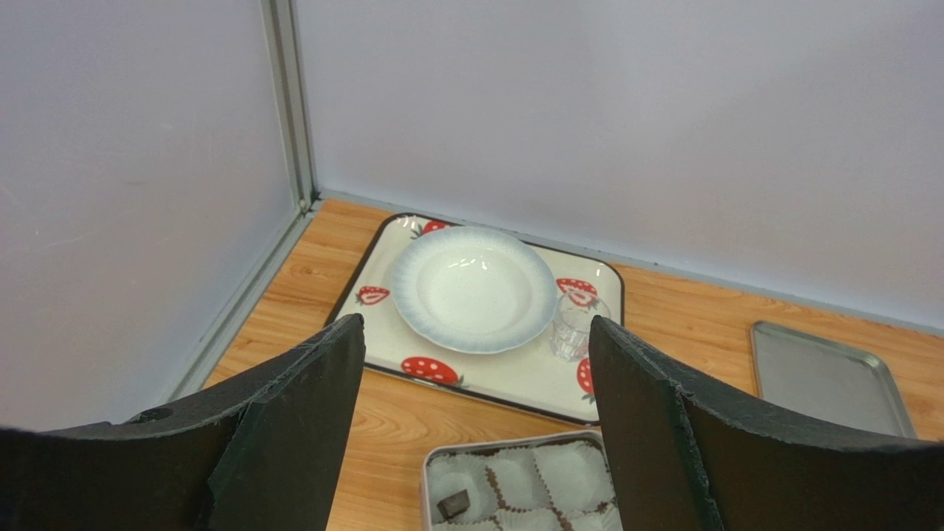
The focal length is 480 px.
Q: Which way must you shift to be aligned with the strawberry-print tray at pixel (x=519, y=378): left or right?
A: right
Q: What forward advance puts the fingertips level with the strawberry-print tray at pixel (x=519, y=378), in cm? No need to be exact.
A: around 18 cm
